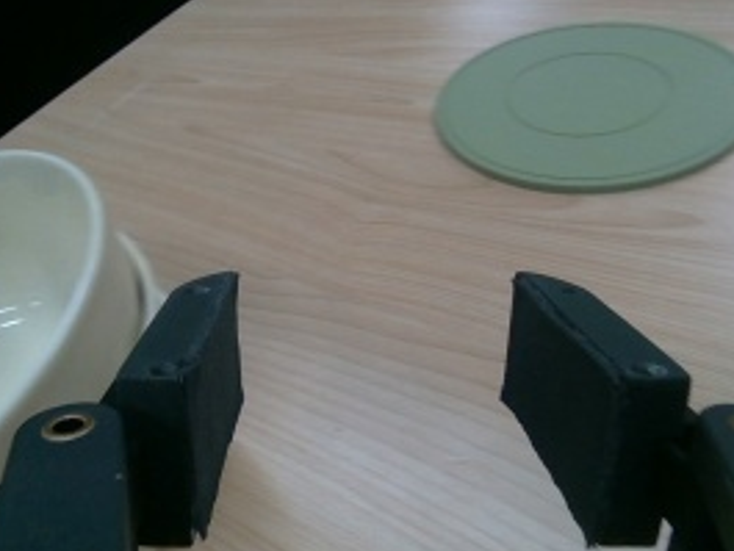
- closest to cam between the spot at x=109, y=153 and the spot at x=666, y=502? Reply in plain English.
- The spot at x=666, y=502 is closer to the camera.
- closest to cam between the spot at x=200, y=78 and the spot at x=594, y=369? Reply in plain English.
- The spot at x=594, y=369 is closer to the camera.
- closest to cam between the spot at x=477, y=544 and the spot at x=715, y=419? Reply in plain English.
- The spot at x=715, y=419 is closer to the camera.
